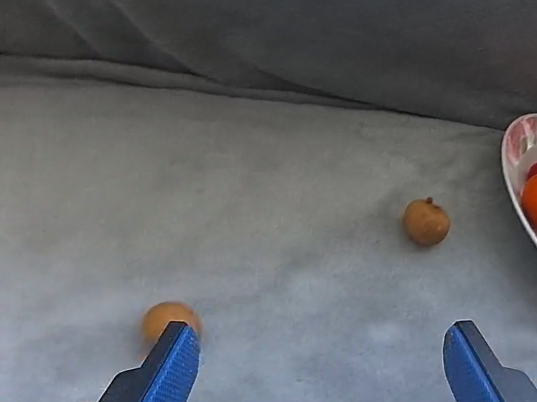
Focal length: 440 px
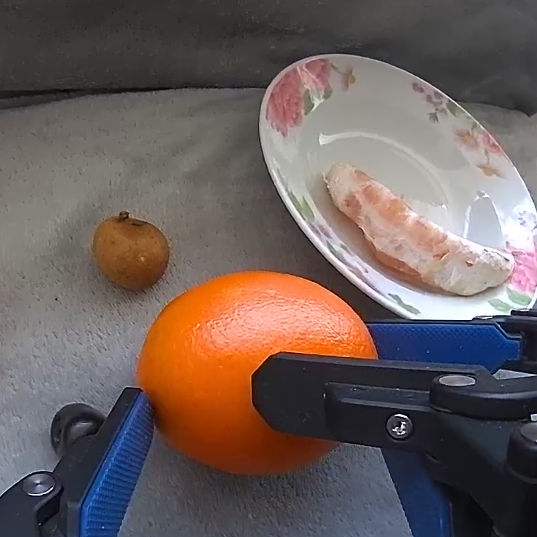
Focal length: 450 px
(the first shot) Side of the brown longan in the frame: right.
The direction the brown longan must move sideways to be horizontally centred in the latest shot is right.
